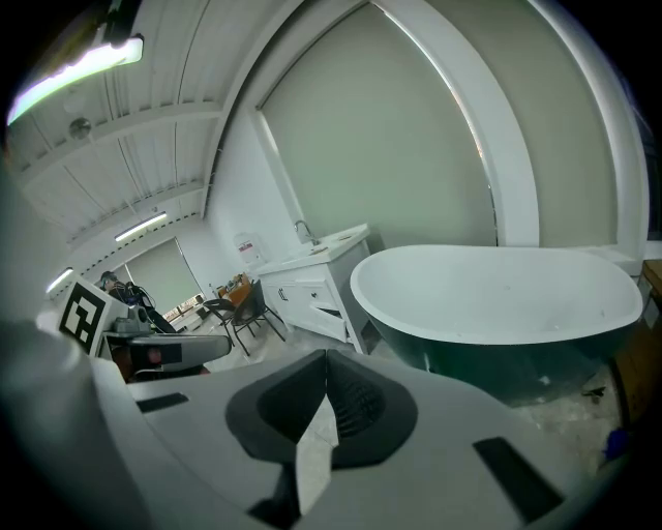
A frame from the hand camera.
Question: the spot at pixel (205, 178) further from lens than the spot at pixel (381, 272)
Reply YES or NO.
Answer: YES

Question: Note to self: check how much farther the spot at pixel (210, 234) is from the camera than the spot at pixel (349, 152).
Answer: Approx. 262 cm

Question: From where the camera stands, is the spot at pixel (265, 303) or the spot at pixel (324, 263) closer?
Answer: The spot at pixel (324, 263)

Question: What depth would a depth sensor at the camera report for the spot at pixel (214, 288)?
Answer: Approx. 368 cm

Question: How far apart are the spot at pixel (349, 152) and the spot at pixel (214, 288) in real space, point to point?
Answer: Approx. 445 cm

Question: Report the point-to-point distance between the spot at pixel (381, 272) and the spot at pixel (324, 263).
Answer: Approx. 30 cm

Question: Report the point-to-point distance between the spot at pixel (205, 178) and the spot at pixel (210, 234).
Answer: Approx. 190 cm

